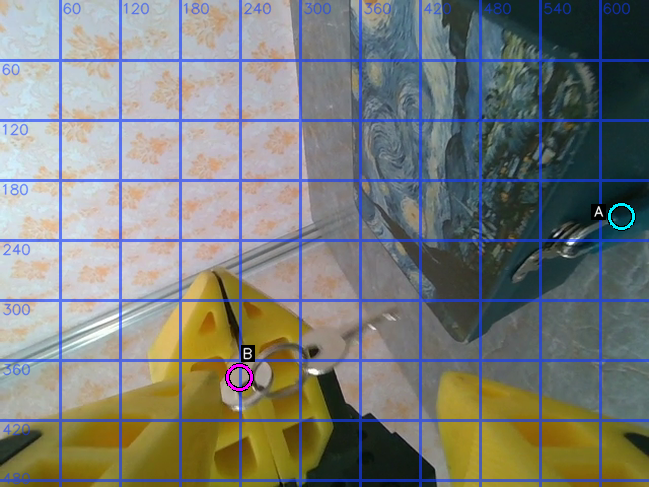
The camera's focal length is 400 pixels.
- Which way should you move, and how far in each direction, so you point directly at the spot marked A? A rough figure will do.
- Right: 12cm and up: 1cm
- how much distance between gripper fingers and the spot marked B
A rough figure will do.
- 3cm
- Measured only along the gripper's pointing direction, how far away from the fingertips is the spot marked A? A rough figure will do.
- 8cm
